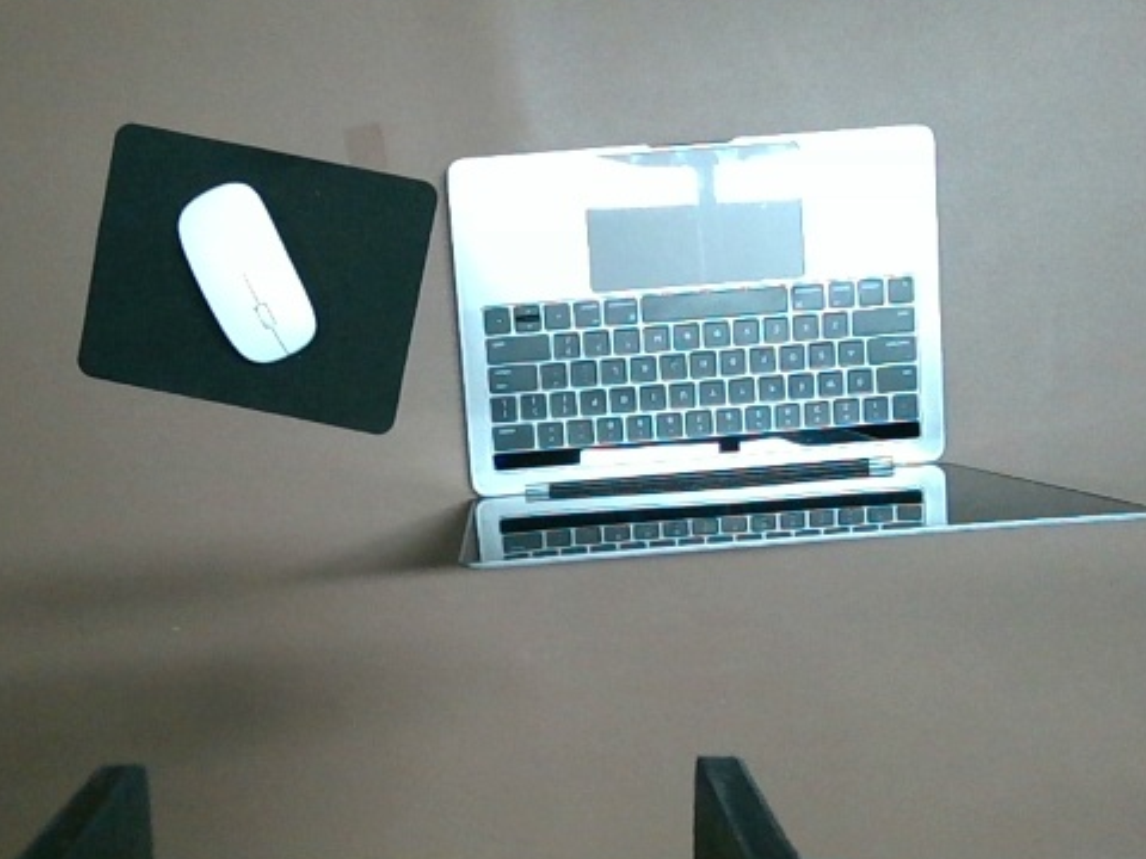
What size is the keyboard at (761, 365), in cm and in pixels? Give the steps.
Real size ≈ 27.2 cm
Endpoints: (487, 386), (918, 353)
Size in the image = √((918 - 487)² + (386 - 353)²) = 432 px
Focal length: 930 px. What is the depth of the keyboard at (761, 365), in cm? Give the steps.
Depth = focal length × real size / size in the image = 930 × 27.2 / 432 = 58.6 cm
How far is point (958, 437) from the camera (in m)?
0.591
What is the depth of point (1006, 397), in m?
0.588
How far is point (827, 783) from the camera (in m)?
0.610
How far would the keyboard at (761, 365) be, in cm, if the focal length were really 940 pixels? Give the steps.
Depth = focal length × real size / size in the image = 940 × 27.2 / 432 = 59.2 cm
